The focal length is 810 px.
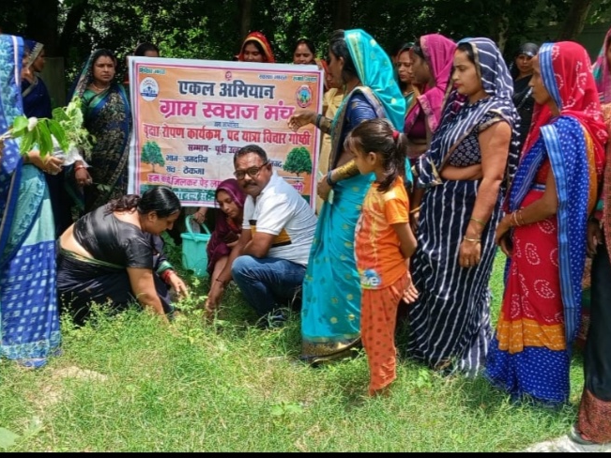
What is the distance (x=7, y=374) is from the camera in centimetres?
381

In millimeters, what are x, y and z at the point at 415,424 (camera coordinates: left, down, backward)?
(-469, 838, -3512)

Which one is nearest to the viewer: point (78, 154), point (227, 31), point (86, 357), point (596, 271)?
point (596, 271)

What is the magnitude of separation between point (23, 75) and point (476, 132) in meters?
2.80

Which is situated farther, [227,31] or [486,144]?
[227,31]

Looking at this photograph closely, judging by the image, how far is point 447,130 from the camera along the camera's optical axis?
3961 millimetres

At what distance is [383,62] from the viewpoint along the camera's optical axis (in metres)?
4.27

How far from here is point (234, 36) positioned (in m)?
10.1

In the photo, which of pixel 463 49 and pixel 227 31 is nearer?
pixel 463 49

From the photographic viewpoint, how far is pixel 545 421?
356 cm

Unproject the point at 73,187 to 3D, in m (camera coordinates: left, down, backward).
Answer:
(1.64, -0.30, -5.67)

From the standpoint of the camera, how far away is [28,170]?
402 centimetres

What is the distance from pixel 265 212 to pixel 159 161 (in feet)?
4.16

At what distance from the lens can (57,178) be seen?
5.52 metres

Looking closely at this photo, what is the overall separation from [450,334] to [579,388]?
25.7 inches

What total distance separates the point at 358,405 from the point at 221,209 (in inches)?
72.7

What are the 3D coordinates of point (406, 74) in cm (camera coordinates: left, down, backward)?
(-72, -110, -585)

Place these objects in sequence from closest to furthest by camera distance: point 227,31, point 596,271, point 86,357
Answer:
point 596,271 → point 86,357 → point 227,31

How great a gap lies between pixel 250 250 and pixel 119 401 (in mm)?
1382

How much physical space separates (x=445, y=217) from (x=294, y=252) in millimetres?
1093

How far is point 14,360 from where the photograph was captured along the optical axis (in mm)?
3961

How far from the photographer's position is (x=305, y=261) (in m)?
4.78

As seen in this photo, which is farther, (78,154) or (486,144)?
(78,154)
